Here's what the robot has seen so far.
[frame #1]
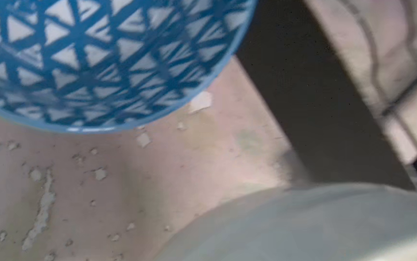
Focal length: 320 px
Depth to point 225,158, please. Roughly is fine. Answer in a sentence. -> From the viewpoint of this photo, point 225,158 is 8 in away.
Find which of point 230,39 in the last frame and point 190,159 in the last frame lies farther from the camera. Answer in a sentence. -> When point 230,39 in the last frame and point 190,159 in the last frame are compared by camera distance, the farther is point 190,159 in the last frame.
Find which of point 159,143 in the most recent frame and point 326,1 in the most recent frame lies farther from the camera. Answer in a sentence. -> Between point 326,1 in the most recent frame and point 159,143 in the most recent frame, the one that lies farther from the camera is point 326,1 in the most recent frame.
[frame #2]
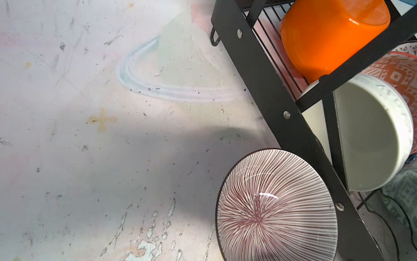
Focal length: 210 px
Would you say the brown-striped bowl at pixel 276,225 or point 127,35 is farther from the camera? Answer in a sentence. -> Comparing how far the brown-striped bowl at pixel 276,225 and point 127,35 are from the camera, the farther is point 127,35.
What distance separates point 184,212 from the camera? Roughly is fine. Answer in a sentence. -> Along the camera's viewing axis, point 184,212 is 8 in out.
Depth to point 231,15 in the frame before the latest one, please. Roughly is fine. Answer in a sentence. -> From the lens, point 231,15 in the frame before the latest one is about 4 in away.
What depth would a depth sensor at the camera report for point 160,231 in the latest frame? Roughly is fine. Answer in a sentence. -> The camera is separated from point 160,231 in the latest frame by 8 in.
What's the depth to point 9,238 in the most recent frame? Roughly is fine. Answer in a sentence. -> Looking through the camera, point 9,238 in the most recent frame is about 7 in away.
